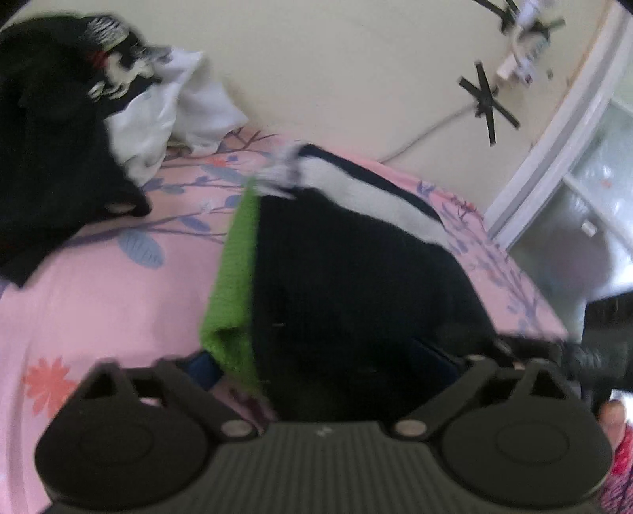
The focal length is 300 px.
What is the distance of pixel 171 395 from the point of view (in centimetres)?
7.1

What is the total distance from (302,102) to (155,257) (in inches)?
13.20

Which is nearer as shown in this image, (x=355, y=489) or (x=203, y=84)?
(x=355, y=489)

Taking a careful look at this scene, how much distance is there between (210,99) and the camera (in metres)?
0.28

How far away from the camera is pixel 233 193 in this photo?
26.3cm

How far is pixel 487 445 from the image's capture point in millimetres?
47

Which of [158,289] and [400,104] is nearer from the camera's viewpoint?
[158,289]

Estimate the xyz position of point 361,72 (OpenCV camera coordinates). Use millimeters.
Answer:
(55, -300, 369)

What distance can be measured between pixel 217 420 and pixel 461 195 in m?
0.70

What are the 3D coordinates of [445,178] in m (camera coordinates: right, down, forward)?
(0.260, -0.198, 0.574)

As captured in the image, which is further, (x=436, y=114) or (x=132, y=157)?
(x=436, y=114)

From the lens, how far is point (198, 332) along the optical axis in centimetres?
14.6

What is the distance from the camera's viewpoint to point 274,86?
35.3cm

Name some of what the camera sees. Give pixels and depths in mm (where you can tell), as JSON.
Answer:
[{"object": "green panel", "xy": [232, 292]}, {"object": "pink floral bed sheet", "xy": [99, 300], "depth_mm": 126}, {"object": "small dark navy knit garment", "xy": [356, 285]}]

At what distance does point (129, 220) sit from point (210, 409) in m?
0.17

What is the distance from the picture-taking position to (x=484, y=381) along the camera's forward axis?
0.07m

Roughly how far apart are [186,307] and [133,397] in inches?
3.72

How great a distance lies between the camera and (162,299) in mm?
148
